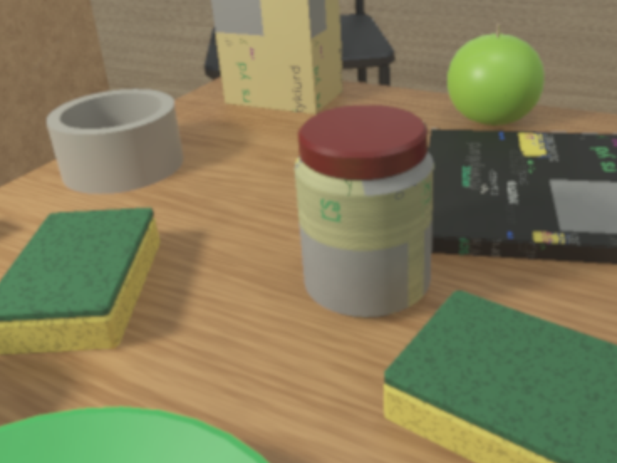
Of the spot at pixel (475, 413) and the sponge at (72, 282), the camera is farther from the sponge at (72, 282).
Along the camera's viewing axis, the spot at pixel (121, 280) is 349 mm out.
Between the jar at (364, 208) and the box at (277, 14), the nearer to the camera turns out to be the jar.
